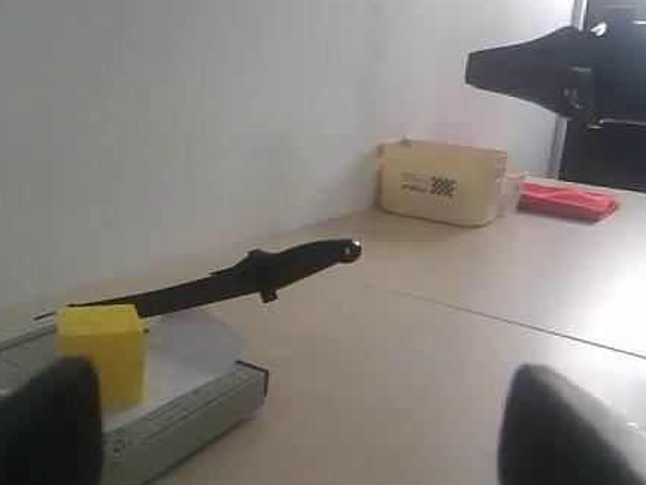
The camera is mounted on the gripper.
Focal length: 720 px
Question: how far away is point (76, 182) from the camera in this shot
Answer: ~0.851 metres.

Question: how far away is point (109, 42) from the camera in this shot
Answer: ~0.841 metres.

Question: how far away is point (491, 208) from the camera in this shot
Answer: ~1.438 metres.

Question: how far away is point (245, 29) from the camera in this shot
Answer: ~1.034 metres.

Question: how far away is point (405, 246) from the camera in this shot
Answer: ~1.219 metres.

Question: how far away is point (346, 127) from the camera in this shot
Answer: ~1.329 metres.

